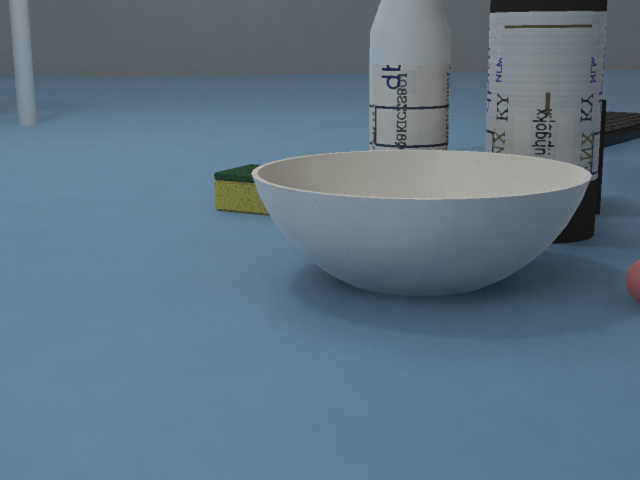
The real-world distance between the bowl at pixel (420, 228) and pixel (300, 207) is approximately 0.063 meters.
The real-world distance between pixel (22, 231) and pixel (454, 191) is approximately 0.310 meters.
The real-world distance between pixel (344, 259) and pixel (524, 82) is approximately 0.208 meters.
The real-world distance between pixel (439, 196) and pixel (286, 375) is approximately 0.252 meters.
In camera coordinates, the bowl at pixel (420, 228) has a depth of 0.440 meters.
